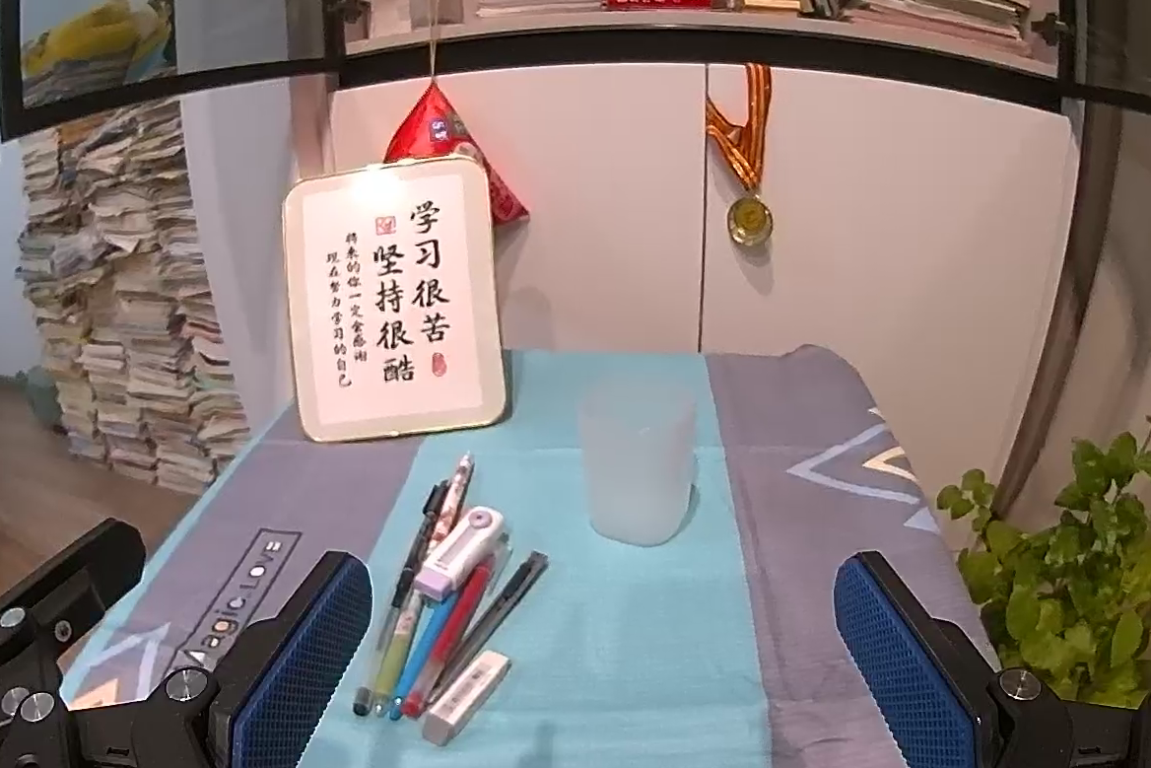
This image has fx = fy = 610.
Input: Is the frosted plastic cup the wrong answer to 'which is more to the left in this image, the frosted plastic cup or the green plant?'
Output: no
Input: Which way would a fan aimed from the green plant at the frosted plastic cup push the air, left or right as seen by the camera?
Output: left
